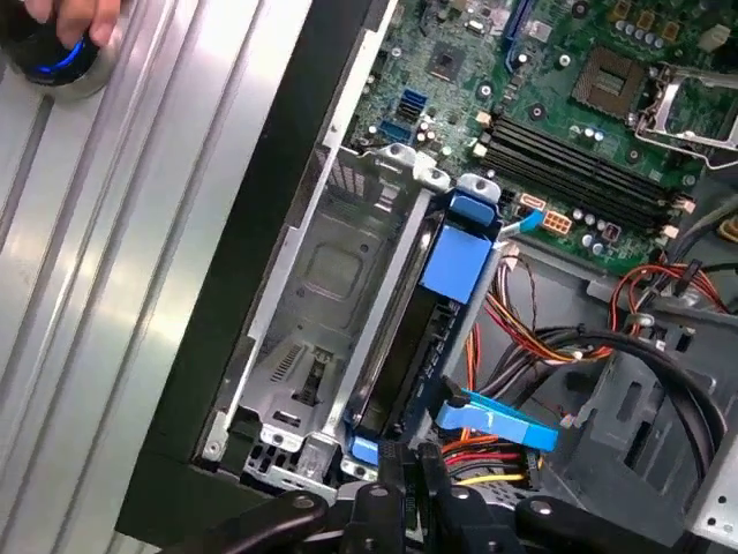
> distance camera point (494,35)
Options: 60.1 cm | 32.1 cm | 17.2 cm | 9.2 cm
32.1 cm
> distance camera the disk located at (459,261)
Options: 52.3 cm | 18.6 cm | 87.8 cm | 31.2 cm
18.6 cm
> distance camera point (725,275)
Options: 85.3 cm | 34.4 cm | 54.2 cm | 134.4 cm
34.4 cm
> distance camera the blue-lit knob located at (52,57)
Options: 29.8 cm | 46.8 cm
29.8 cm
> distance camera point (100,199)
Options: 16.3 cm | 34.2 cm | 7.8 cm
34.2 cm
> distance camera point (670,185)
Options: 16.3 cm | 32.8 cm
32.8 cm
